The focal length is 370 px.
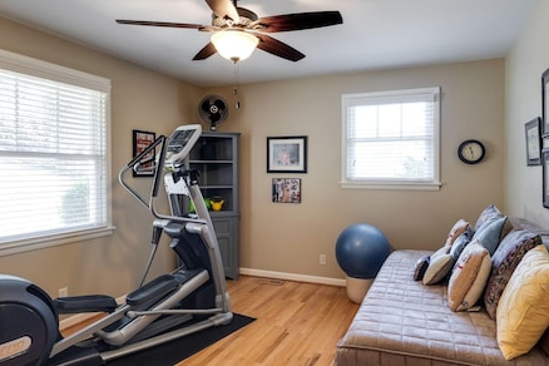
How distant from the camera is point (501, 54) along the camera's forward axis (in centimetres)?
349

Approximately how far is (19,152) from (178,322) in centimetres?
186

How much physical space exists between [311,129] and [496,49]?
201 cm

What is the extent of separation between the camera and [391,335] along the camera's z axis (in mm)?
1639

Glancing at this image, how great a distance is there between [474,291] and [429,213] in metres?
1.99

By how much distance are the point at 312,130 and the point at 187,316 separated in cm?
244

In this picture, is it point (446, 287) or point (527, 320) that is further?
point (446, 287)

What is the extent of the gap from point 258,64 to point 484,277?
2.93 m

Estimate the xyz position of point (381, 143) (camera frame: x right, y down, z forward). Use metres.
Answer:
(1.20, -0.44, 4.08)

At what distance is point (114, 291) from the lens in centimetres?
369

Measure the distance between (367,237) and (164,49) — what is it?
104 inches

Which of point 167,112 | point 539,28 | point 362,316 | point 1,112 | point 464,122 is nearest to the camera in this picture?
point 362,316

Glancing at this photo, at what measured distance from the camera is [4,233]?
112 inches

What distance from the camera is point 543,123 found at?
2288mm

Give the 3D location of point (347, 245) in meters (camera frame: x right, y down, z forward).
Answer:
(0.73, 0.62, 3.64)

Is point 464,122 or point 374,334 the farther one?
point 464,122

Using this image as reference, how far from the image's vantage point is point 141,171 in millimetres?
3932

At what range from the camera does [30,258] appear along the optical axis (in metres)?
2.99

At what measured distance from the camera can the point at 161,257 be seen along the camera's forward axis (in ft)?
14.1

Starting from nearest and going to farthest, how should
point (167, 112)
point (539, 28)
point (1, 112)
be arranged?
point (539, 28), point (1, 112), point (167, 112)

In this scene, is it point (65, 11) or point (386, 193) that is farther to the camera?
point (386, 193)

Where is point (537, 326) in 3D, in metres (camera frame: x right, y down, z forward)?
(1.06, 0.58, 1.45)

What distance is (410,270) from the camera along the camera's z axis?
9.31 feet
